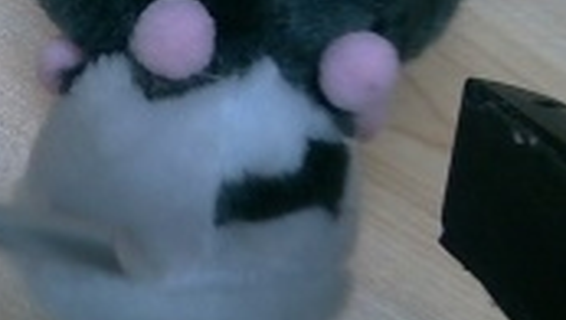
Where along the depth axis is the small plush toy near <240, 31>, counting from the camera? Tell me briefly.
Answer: Looks like 0.091 meters.
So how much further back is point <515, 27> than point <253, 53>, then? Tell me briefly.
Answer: About 0.050 meters further away.
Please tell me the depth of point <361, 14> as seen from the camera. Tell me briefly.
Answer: 0.094 meters.
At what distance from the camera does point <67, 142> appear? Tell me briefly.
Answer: Roughly 0.094 meters.
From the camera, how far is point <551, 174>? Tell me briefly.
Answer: 0.085 meters or so.
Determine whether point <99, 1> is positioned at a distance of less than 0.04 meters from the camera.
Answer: no
